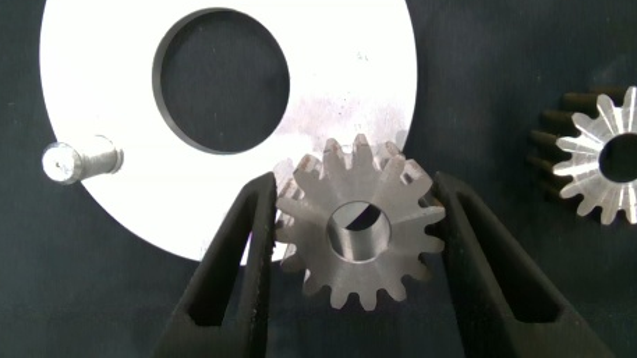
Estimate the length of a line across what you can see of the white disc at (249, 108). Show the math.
True size ≈ 13.6 cm
Edge pixels: (48, 108), (413, 108)
Apparent size = 413 - 48 = 365 px
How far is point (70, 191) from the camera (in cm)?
18.7
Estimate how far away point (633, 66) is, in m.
0.15
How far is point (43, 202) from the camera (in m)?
0.19
